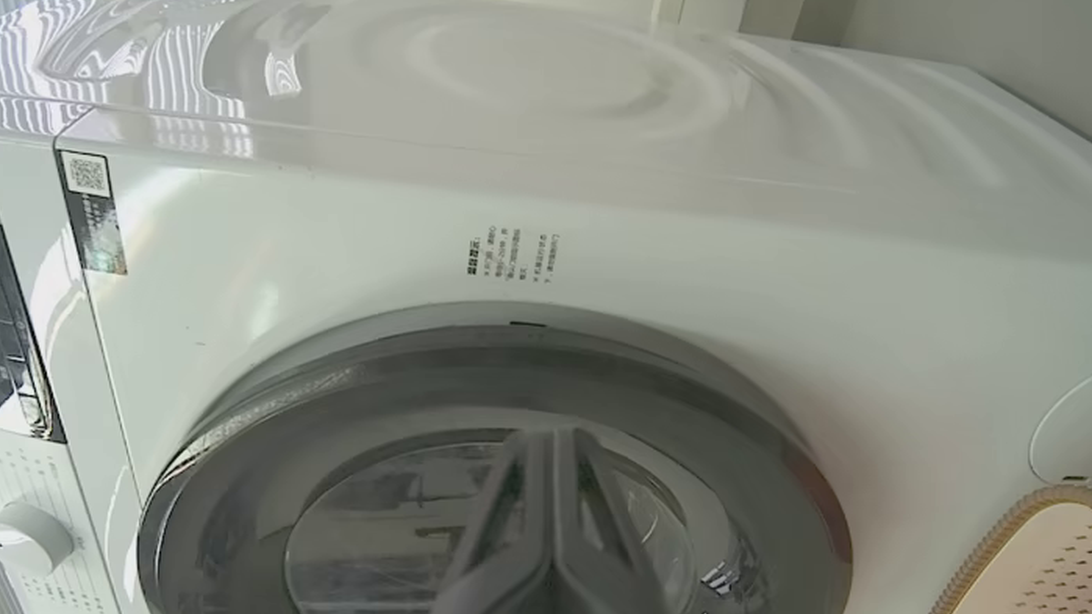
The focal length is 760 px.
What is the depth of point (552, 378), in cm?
40.8
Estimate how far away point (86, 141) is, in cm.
38.2
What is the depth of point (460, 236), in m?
0.396
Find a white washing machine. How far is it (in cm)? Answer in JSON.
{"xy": [316, 227], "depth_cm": 39.1}
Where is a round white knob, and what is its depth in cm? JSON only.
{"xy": [32, 542], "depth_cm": 52.1}
